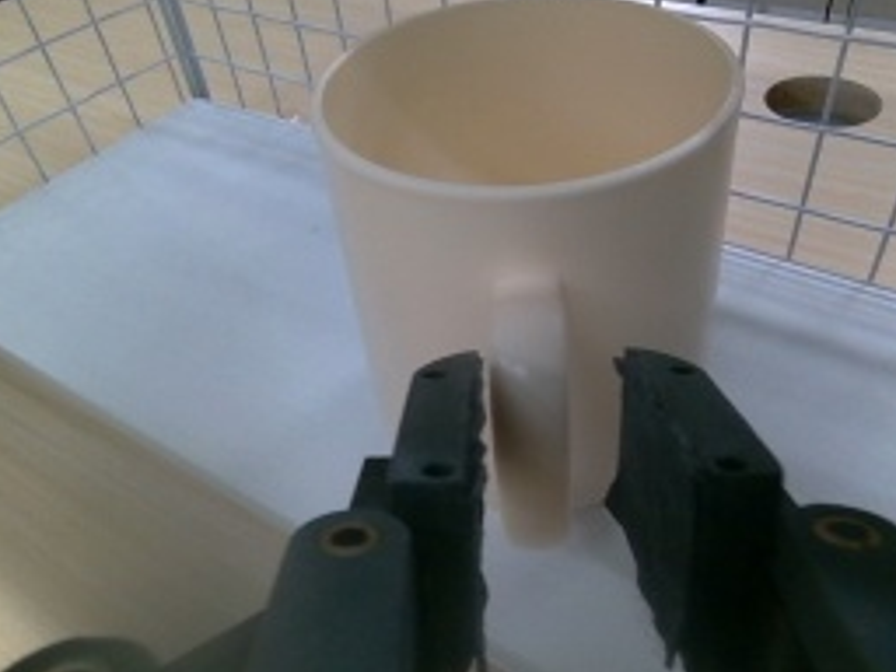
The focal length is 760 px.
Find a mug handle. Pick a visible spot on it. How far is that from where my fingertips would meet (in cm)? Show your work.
Where the fingertips would meet: at (544, 428), depth ≈ 11.2 cm
Mug handle: at (530, 323), depth ≈ 10.3 cm
Ahead = object depth − fingertip depth = 10.3 − 11.2 = -0.9 cm
Right of the fingertips ≈ -0.3 cm
Down from the fingertips ≈ -1.5 cm
Distance = √(ahead² + right² + down²) = √((-0.9)² + (-0.3)² + (-1.5)²) = 1.8 cm
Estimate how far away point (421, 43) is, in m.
0.182
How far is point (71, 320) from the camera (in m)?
0.250
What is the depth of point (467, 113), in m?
0.196
